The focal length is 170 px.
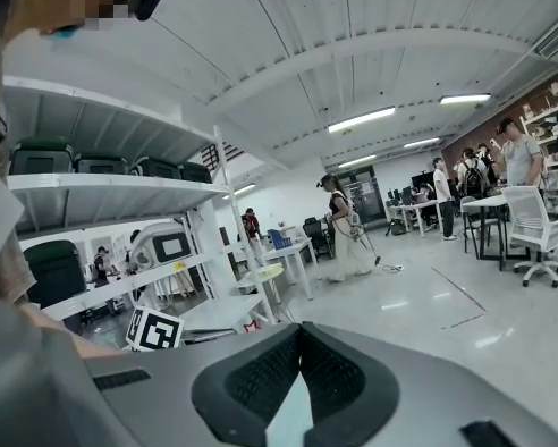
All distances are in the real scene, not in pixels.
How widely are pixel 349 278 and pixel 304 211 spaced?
2714 mm

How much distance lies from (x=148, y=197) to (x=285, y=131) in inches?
124.77

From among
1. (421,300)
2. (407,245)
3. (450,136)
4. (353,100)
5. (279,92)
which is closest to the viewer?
(421,300)

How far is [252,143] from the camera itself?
10.637 ft

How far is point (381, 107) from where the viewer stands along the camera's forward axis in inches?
108.78

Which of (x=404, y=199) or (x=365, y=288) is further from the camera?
(x=404, y=199)

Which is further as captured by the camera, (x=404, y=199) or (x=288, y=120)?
(x=404, y=199)

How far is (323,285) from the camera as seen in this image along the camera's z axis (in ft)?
8.189

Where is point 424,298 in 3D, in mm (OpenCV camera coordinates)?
(1411, 724, 1216)

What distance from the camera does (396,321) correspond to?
1121mm

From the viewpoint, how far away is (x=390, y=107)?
7.278 feet

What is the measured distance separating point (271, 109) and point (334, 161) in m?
2.864

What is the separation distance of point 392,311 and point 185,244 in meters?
1.816

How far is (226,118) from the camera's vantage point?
8.390ft

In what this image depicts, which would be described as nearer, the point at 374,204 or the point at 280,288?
the point at 280,288

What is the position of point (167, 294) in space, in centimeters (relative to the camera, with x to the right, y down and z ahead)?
(-217.5, 129.3, 289.3)

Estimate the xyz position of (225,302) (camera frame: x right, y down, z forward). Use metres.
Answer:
(-0.452, 0.629, 1.299)

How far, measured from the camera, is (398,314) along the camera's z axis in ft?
3.921

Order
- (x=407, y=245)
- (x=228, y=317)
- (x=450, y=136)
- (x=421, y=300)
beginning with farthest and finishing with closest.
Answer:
(x=450, y=136) > (x=407, y=245) > (x=421, y=300) > (x=228, y=317)

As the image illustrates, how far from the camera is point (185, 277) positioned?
312.1 cm

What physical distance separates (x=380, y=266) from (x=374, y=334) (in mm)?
1632

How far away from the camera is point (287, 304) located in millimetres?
2224

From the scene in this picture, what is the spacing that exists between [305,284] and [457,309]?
1.729 metres
